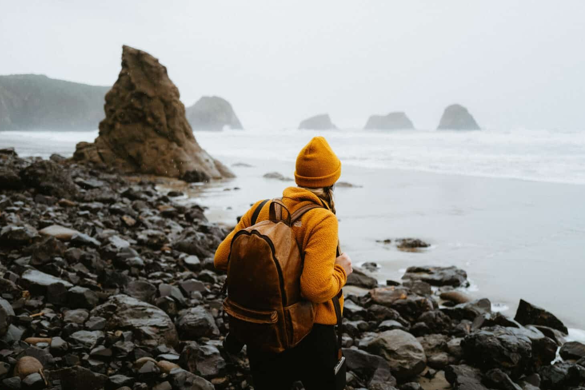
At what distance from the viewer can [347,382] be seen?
3.58m

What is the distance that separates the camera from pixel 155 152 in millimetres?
19220

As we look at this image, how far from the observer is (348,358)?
3860 mm

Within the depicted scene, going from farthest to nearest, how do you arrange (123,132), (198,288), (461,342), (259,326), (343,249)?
(123,132) → (343,249) → (198,288) → (461,342) → (259,326)

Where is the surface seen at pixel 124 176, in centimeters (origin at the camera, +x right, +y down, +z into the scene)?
(-716, -79, 1747)

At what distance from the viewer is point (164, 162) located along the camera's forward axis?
18935 millimetres

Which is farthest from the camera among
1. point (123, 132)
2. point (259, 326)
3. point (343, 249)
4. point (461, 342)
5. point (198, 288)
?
point (123, 132)

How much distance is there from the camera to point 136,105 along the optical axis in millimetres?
19687

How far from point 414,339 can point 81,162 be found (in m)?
18.7

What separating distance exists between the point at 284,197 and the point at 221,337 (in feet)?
8.46

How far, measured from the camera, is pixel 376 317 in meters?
5.14

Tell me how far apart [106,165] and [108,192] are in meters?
8.57

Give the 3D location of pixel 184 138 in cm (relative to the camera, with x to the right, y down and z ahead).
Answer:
(-533, -277, 2016)

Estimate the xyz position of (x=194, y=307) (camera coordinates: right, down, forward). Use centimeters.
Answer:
(-110, 127, 458)

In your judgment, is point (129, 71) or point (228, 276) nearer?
point (228, 276)

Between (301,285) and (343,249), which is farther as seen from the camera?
(343,249)

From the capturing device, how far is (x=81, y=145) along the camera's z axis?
20283 millimetres

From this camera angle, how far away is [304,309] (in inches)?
77.4

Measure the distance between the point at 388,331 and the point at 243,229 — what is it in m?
3.13

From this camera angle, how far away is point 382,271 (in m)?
7.36

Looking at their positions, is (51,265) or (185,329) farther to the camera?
(51,265)

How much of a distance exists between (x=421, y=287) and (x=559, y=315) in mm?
1821

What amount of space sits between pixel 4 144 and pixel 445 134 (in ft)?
179
